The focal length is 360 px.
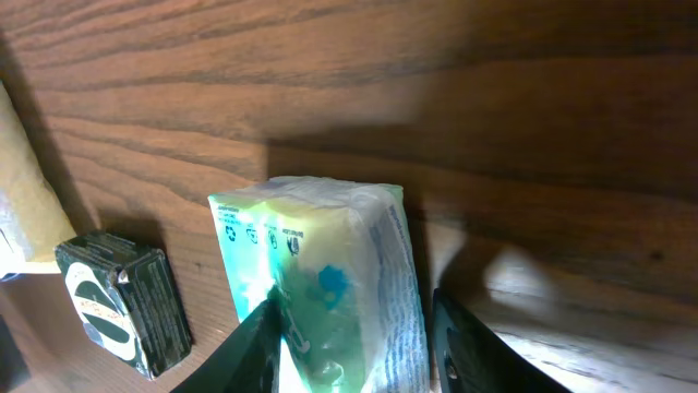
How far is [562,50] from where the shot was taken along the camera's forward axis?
0.215 ft

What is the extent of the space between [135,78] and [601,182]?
155 mm

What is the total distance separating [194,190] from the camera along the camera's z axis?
14.0 cm

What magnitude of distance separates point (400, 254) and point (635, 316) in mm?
50

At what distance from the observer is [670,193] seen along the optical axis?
0.210 feet

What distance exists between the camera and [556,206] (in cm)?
7.5

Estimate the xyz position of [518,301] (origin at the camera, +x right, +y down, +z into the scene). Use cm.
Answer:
(4.2, 2.6, 8.6)

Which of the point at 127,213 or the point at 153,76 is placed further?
the point at 127,213

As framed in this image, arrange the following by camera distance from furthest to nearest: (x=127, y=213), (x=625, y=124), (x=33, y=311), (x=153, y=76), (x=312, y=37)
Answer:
(x=33, y=311), (x=127, y=213), (x=153, y=76), (x=312, y=37), (x=625, y=124)

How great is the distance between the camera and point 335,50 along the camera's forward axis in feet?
0.293

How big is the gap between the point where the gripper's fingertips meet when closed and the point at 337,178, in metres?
0.040

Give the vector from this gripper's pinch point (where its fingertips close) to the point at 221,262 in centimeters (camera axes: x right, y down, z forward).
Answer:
(-5.1, -0.7, 5.2)

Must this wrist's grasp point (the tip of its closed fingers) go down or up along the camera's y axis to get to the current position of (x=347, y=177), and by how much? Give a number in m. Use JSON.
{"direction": "up", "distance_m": 0.040}

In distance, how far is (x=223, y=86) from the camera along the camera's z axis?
11.4cm

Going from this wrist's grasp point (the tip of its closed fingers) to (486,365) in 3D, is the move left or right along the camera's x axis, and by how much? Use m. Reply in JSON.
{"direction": "right", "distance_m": 0.026}

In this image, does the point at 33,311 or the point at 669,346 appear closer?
the point at 669,346

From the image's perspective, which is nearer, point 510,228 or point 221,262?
point 510,228

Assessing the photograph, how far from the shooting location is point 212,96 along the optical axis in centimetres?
11.8

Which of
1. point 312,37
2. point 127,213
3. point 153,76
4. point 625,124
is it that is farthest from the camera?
point 127,213

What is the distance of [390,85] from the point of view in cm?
8.5

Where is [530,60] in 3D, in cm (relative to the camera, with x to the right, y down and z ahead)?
(3.6, -2.6, 6.8)

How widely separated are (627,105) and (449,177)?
36mm

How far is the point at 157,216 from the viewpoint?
0.532 feet

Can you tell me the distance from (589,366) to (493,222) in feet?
0.133

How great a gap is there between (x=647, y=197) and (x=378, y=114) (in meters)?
0.057

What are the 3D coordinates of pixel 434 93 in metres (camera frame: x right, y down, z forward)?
(0.020, -0.023, 0.080)

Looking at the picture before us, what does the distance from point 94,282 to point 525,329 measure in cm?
18.0
